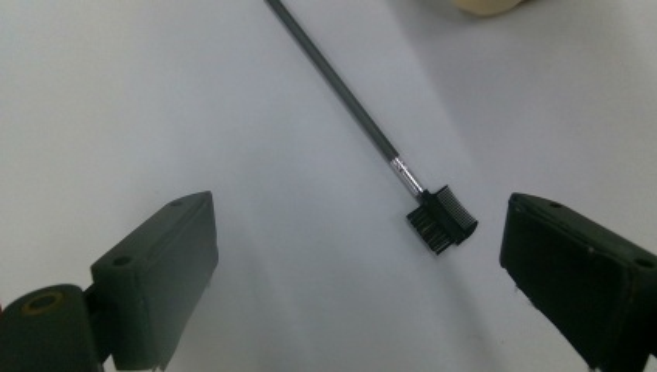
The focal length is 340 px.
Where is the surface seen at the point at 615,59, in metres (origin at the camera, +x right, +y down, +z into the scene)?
(0.135, -0.059, 0.157)

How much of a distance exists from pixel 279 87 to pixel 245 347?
0.435 ft

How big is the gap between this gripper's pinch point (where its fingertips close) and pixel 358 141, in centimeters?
6.2

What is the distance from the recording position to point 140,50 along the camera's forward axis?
0.183 metres

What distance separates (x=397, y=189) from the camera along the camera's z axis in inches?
6.46

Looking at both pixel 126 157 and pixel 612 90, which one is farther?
pixel 126 157

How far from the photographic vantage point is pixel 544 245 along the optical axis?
0.080m

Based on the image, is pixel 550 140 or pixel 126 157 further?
pixel 126 157

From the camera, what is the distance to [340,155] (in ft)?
0.551

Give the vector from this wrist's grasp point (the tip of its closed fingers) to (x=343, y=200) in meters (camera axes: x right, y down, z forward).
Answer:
(-0.001, 0.001, 0.054)

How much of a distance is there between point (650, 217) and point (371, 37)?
15.4cm

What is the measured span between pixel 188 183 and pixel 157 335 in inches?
4.77

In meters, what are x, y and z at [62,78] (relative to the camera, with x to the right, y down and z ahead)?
(-0.148, -0.060, 0.186)

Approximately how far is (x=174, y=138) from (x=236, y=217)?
0.054m

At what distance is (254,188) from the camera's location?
171 mm

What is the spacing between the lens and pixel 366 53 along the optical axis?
17.0cm

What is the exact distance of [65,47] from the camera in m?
0.187

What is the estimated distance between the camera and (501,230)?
6.21 inches

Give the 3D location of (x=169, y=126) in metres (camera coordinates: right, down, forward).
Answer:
(-0.084, -0.031, 0.178)

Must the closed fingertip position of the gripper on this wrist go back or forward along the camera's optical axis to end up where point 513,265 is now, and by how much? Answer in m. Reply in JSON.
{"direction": "back", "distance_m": 0.020}

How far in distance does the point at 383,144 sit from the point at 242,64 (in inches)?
3.35

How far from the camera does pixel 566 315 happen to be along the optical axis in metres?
0.075

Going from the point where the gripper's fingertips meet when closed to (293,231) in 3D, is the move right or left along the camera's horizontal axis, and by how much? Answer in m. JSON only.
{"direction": "left", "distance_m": 0.026}

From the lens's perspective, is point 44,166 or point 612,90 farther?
point 44,166

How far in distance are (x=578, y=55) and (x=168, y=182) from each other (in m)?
0.213
